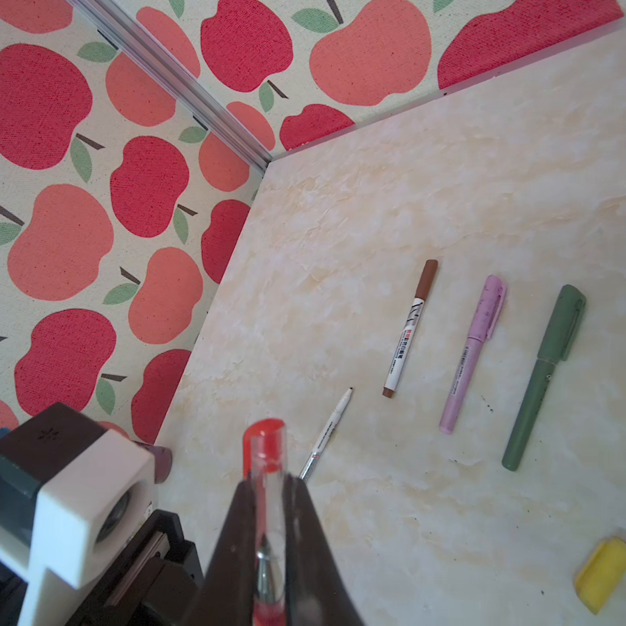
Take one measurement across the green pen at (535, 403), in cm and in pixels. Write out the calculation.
Physical span ≈ 13.7 cm
Edges: (512, 471), (576, 288)
Span in the image = sqrt((576 - 512)^2 + (471 - 288)^2) = 194 px
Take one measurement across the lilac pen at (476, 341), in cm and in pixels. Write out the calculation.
Physical span ≈ 13.6 cm
Edges: (445, 433), (499, 278)
Span in the image = sqrt((499 - 445)^2 + (433 - 278)^2) = 164 px
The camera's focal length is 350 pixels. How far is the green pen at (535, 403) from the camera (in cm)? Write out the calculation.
Depth = focal length * physical span / span in the image = 350 * 13.7 / 194 = 24.7 cm
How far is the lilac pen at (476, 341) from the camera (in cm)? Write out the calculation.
Depth = focal length * physical span / span in the image = 350 * 13.6 / 164 = 29.0 cm
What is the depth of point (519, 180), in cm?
34.6
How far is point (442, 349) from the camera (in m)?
0.334
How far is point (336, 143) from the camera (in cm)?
60.7
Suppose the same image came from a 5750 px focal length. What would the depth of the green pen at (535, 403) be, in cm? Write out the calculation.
Depth = focal length * physical span / span in the image = 5750 * 13.7 / 194 = 406.1 cm
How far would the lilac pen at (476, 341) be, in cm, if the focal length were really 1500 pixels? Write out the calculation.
Depth = focal length * physical span / span in the image = 1500 * 13.6 / 164 = 124.4 cm
